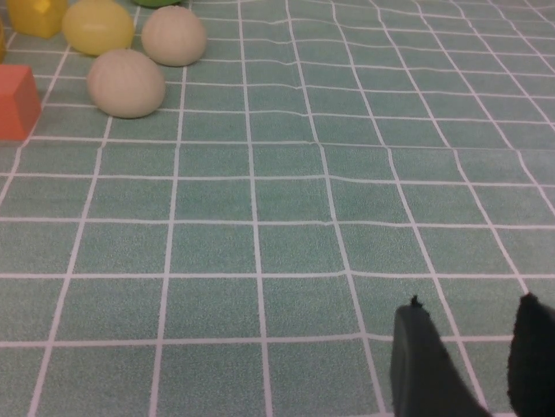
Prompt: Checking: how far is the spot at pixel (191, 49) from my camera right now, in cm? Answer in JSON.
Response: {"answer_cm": 41.4}

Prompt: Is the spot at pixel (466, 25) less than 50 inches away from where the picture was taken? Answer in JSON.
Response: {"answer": true}

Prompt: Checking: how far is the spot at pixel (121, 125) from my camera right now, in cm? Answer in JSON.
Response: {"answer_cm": 35.7}

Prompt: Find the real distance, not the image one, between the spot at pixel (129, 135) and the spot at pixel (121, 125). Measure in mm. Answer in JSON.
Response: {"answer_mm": 14}

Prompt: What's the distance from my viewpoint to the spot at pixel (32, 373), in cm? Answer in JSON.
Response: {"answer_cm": 22.0}

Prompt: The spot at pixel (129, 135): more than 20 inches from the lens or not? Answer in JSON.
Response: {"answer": false}

